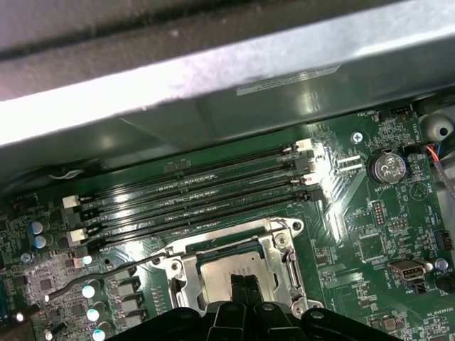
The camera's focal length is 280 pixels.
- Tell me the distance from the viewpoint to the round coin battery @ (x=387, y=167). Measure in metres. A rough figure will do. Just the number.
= 0.18
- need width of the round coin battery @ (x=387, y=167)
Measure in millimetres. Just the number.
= 24
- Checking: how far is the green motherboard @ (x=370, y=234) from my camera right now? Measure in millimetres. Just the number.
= 184
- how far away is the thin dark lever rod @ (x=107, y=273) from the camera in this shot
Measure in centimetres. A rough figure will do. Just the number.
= 18
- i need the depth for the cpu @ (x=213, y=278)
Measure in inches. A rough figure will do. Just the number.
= 7
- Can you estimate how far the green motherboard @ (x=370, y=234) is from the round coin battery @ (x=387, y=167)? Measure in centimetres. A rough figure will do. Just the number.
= 5
